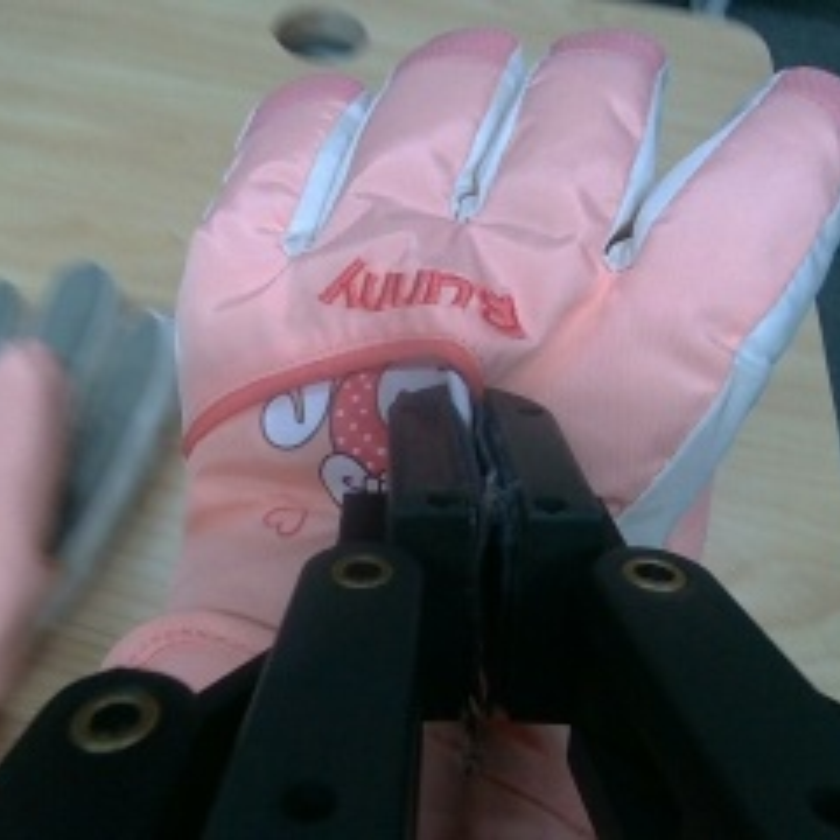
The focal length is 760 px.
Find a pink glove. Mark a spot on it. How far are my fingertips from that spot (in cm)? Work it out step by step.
Where the fingertips would meet: at (446, 477), depth ~ 11.2 cm
Pink glove: at (442, 229), depth ~ 14.2 cm
Ahead = object depth - fingertip depth = 14.2 - 11.2 = 3.0 cm
Right of the fingertips ~ 0.2 cm
Down from the fingertips ~ -4.4 cm
Straight-line distance = sqrt(ahead**2 + right**2 + down**2) = sqrt(3.0**2 + 0.2**2 + (-4.4)**2) = 5.3 cm
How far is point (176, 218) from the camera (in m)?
0.327
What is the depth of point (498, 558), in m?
0.084
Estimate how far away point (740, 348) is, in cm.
12.6
